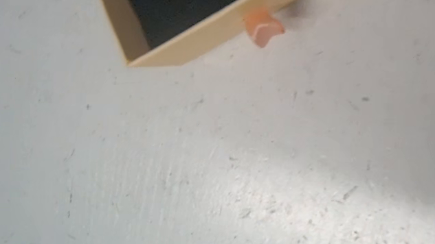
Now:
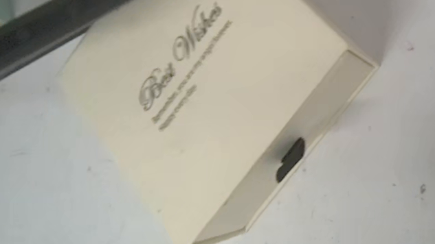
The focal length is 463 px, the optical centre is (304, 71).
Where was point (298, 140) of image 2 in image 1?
moved
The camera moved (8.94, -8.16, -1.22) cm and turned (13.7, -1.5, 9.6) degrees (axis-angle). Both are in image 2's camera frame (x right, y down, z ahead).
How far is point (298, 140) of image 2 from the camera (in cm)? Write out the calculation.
Match in image 1: it moved, so can't triangulate
Estimated depth ~ 14.7 cm
